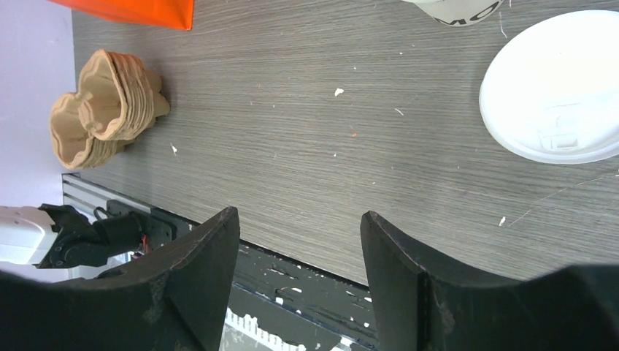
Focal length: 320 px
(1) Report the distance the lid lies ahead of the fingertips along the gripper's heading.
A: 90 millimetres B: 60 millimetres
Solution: A
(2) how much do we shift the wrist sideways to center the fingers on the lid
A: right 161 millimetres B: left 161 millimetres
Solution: A
